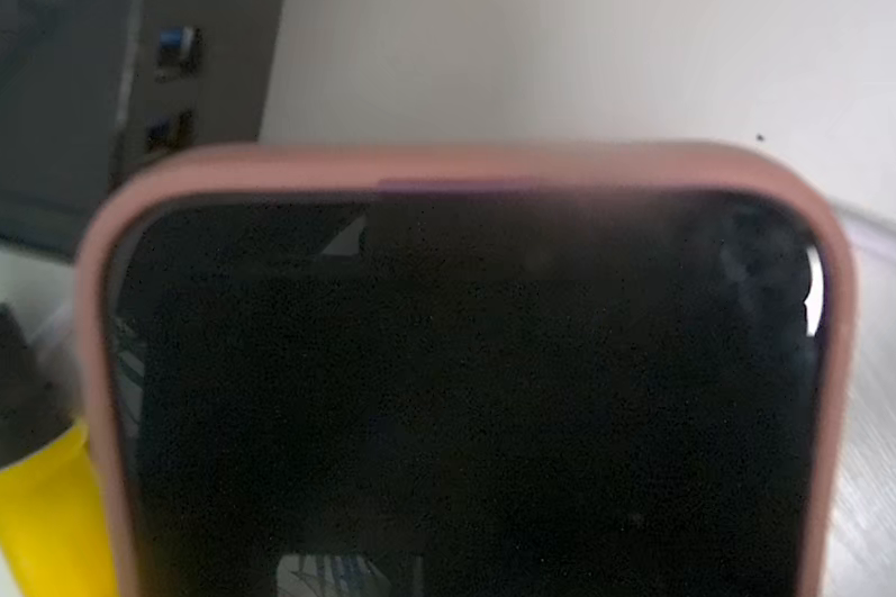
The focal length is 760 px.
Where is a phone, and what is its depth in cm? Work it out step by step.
Location: (463, 388)
Edge pixels: (109, 509), (826, 509)
Span in pixels = 826 − 109 = 717 px
Physical span ≈ 7.4 cm
Depth = focal length × physical span / span in pixels = 760 × 7.4 / 717 = 7.8 cm
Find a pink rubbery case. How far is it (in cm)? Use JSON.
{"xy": [201, 173], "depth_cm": 7.0}
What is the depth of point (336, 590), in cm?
8.1
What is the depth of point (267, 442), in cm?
7.7
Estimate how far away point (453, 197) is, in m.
0.07
